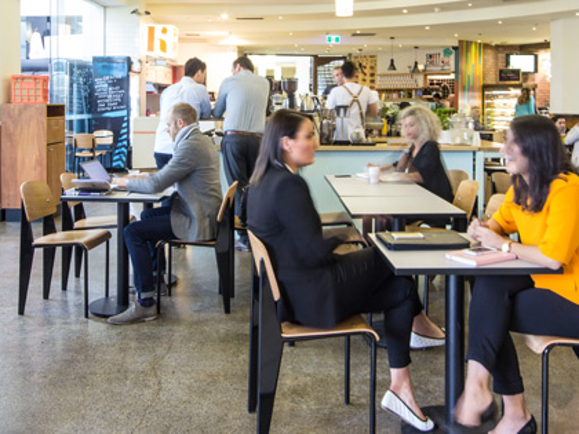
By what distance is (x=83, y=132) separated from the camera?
13585 mm

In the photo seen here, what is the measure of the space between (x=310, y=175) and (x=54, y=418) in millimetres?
4709

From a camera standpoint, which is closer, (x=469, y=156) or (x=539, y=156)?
(x=539, y=156)

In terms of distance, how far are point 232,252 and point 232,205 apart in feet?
0.98

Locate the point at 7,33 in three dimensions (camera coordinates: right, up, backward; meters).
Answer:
(-2.89, 1.88, -8.59)

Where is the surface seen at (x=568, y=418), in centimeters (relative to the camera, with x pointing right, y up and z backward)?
(107, -77, -322)

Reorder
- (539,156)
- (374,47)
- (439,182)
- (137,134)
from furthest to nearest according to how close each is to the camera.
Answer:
(374,47) > (137,134) > (439,182) > (539,156)

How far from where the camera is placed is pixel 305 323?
2944 mm

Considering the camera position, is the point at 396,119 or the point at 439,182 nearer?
the point at 439,182

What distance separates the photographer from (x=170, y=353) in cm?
408

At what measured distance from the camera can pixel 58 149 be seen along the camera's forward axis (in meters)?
9.21

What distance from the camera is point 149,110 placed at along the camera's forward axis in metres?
15.9

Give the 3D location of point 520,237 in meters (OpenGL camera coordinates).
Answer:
(0.81, -0.07, -2.97)

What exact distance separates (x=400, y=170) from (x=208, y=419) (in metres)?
2.89

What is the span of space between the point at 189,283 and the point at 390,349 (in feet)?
9.20

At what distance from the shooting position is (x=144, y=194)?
4637 mm

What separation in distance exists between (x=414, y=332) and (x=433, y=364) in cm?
25

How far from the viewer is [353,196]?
463 cm

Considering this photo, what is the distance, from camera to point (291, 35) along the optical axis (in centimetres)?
2025

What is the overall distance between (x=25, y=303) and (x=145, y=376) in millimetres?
1583

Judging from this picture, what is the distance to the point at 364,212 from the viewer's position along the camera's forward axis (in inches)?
155

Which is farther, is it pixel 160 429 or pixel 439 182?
pixel 439 182

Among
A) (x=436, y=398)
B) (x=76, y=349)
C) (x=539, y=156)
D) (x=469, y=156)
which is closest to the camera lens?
(x=539, y=156)
